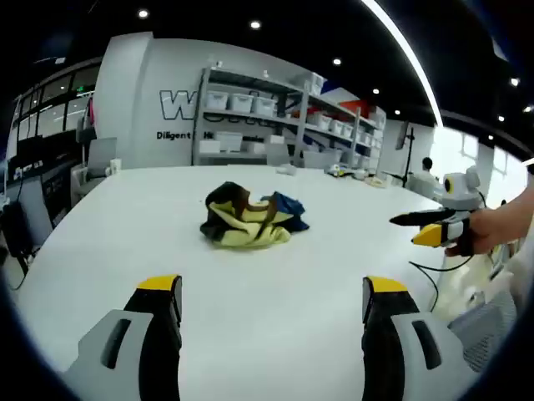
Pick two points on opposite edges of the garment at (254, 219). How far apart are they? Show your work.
Real size ~ 23.9 cm
Endpoints: (207, 210), (305, 230)
Size in pixels = sqrt((305 - 207)**2 + (230 - 210)**2) = 100 px
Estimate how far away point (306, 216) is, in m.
0.524
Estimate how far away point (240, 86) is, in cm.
241.7
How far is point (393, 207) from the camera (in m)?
0.748
